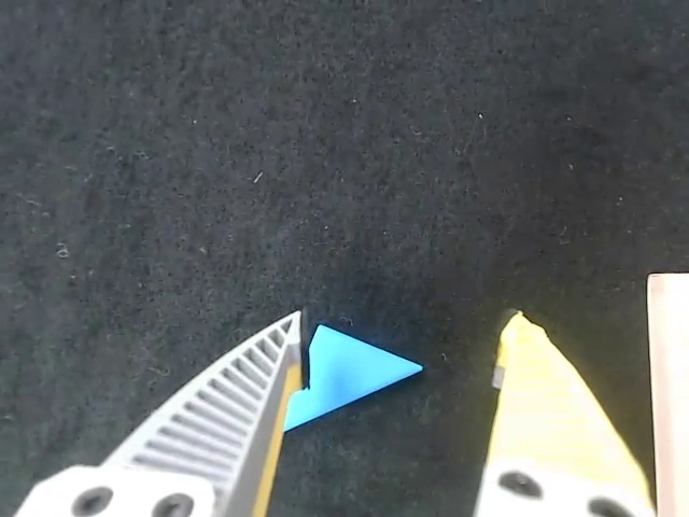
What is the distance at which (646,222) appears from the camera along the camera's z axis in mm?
164

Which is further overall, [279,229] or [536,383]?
[279,229]

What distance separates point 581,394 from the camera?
4.06 inches

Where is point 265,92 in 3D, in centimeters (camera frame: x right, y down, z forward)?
(-2.2, -5.2, 15.9)

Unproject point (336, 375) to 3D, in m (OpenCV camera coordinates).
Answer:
(0.001, 0.037, 0.149)

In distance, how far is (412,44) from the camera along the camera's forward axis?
163 millimetres

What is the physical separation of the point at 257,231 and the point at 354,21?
0.08m

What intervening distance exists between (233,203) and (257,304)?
0.03 metres

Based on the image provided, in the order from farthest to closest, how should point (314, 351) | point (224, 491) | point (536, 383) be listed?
point (314, 351) > point (536, 383) > point (224, 491)

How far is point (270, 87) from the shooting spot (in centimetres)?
15.9

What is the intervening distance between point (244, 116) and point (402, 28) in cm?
6.0

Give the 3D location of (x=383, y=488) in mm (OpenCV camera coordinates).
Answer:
(16, 73, 152)

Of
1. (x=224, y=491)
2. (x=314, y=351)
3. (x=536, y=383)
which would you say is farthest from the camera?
(x=314, y=351)

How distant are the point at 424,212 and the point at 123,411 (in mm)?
112

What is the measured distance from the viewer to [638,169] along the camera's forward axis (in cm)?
16.5

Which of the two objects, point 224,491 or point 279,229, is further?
point 279,229

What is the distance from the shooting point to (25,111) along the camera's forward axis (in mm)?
154

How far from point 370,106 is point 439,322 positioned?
0.242 ft

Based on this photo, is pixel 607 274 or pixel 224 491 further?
pixel 607 274

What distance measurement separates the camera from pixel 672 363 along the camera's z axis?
158 millimetres

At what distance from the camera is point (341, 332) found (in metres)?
0.15

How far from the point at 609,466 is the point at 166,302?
0.400ft

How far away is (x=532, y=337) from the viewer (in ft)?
0.41
